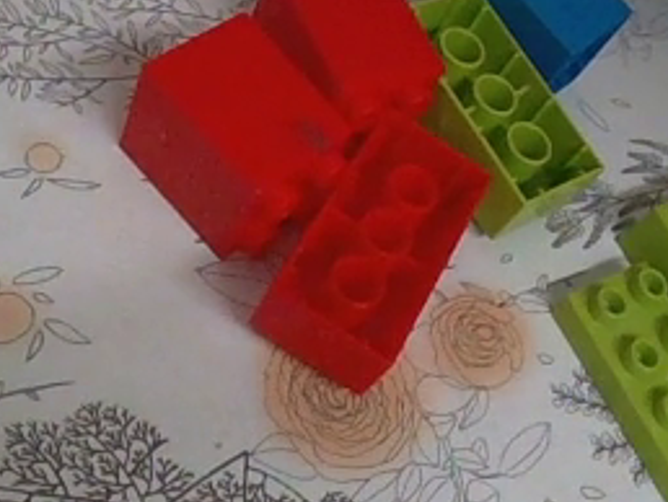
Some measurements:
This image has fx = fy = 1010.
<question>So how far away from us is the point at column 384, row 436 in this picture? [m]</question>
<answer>That's 0.236 m.</answer>
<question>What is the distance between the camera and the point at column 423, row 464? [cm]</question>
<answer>It's 23.6 cm away.</answer>
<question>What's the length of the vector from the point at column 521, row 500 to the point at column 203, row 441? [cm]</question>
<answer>I'd say 7.9 cm.</answer>
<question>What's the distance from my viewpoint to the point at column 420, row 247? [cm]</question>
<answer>24.3 cm.</answer>
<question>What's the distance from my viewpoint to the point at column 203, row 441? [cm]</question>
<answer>22.0 cm, roughly.</answer>
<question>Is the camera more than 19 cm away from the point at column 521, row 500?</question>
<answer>yes</answer>
